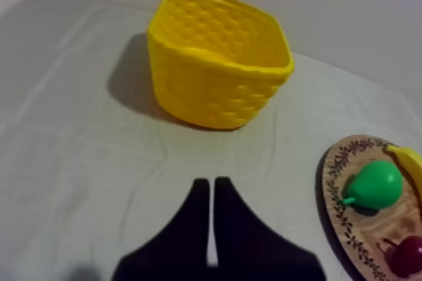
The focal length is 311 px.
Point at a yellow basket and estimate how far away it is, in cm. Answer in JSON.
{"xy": [211, 93], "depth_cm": 37.5}
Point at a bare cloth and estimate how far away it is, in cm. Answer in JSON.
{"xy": [59, 140], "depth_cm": 35.4}
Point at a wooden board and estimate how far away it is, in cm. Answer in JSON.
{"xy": [335, 212], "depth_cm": 36.4}
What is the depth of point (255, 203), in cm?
36.0
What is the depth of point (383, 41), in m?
0.657
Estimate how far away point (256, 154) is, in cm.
42.6
